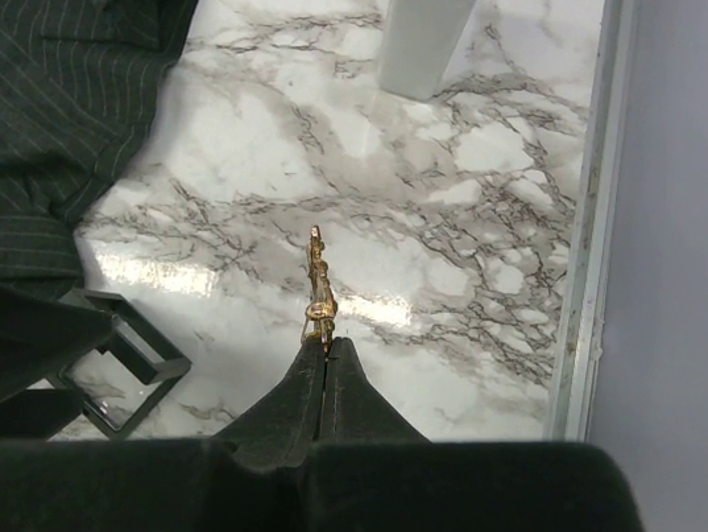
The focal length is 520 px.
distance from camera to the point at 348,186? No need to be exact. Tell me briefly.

Somewhere near 38 cm.

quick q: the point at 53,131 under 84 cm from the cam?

Yep

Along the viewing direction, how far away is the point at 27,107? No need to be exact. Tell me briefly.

Looks like 36 cm.

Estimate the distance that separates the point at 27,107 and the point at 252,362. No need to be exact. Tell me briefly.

24 cm or so.

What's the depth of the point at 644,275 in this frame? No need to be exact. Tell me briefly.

About 37 cm from the camera.

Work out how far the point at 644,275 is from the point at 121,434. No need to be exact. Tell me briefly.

Roughly 38 cm in a straight line.

